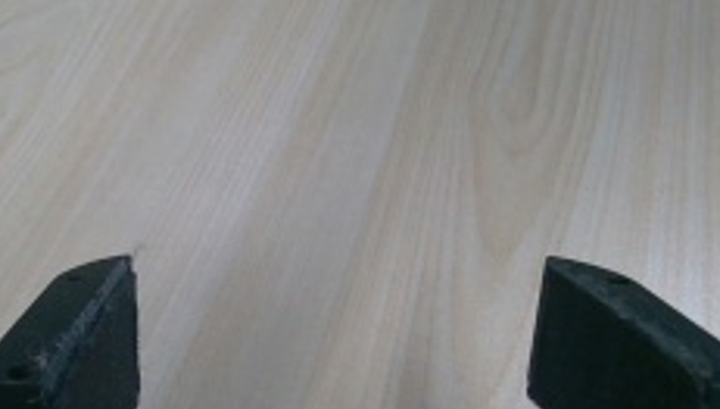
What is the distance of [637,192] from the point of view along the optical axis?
19.6cm

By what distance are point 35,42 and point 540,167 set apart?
17.6 cm

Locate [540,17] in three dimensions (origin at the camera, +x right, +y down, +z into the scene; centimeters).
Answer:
(6.0, -6.3, 24.5)

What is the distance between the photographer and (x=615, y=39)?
23.8 cm

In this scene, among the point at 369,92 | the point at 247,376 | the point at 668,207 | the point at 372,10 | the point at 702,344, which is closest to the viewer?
the point at 702,344

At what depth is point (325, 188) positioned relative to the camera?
0.633ft

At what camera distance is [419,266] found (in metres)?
0.177

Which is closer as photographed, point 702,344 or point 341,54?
point 702,344

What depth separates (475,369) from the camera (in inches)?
6.24

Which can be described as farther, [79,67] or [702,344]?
[79,67]

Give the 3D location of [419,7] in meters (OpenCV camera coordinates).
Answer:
(0.020, -0.068, 0.248)

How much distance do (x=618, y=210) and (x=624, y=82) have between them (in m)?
0.053

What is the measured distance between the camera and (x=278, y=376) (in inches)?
6.10

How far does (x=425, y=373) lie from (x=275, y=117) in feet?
0.311

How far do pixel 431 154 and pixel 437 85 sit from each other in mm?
30

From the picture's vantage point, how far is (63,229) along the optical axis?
0.181 meters

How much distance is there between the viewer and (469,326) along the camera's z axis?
166 millimetres

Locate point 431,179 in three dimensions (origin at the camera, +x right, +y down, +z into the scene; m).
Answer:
(0.020, -0.007, 0.196)

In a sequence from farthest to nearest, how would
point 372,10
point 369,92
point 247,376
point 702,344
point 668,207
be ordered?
point 372,10 > point 369,92 > point 668,207 > point 247,376 > point 702,344

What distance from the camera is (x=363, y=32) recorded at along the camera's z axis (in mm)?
238

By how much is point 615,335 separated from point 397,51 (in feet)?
0.527

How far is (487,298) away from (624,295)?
81 millimetres

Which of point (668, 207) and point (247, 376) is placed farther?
point (668, 207)
